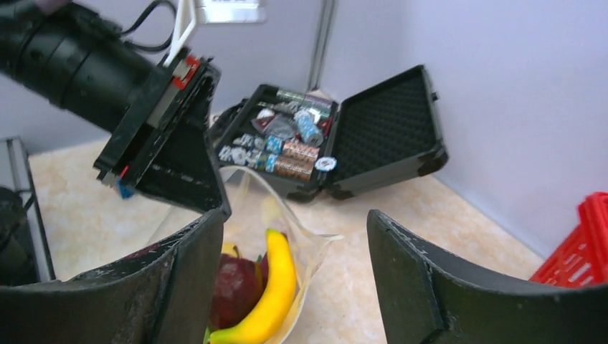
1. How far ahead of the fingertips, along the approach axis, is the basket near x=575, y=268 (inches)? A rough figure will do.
2 in or so.
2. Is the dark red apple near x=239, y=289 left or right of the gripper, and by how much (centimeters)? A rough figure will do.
6 cm to the left, roughly.
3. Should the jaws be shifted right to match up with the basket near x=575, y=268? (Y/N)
Y.
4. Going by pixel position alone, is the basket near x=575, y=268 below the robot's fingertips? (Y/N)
Y.
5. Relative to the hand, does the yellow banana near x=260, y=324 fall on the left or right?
My answer: left.
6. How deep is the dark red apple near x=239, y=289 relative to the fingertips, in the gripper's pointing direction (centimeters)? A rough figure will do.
4 cm.
